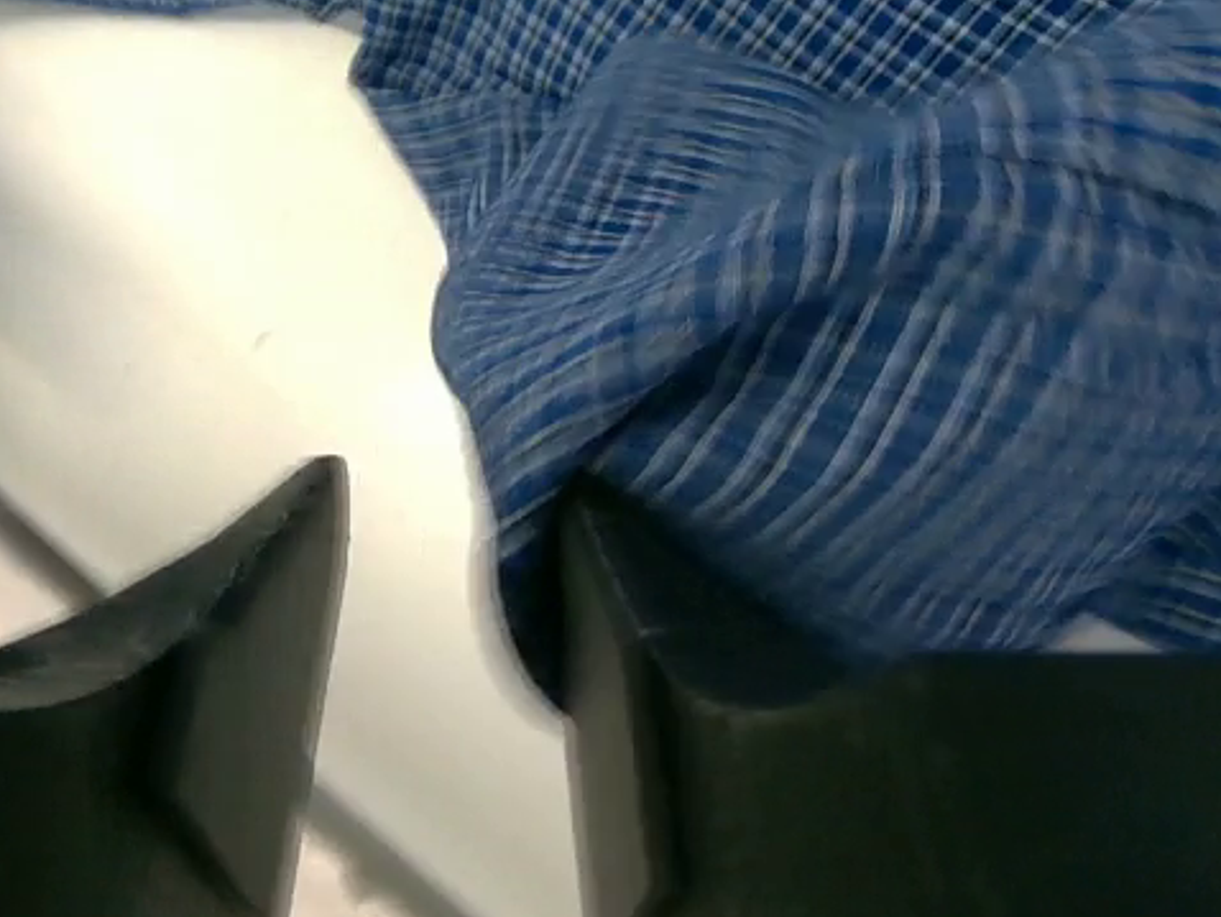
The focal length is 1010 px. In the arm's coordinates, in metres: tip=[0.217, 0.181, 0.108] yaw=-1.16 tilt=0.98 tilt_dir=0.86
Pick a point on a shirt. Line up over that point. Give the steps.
Shirt: pixel (844, 338)
Going straight down, the gripper lands at: (677, 431)
Gap right in the image ≈ 0.056 m
Gap up in the image ≈ 0.023 m
Image right, in the arm's axes = (cos(yaw), sin(yaw)) = (cos(-1.16), sin(-1.16)) = (0.399, -0.917)
Image up, in the arm's axes = (-sin(yaw), cos(yaw)) = (0.917, 0.399)
Move = gap right · image right + gap up · image up = 0.056 · (0.399, -0.917) + 0.023 · (0.917, 0.399) = (0.043, -0.042) m
Target = tip + move = (0.217, 0.181) + (0.043, -0.042) = (0.260, 0.139) m
Distance to move = √(0.043² + (-0.042)²) = 0.060 m
Lined up before the move (within 0.02 m)? 0.060 ≥ 0.02, so no
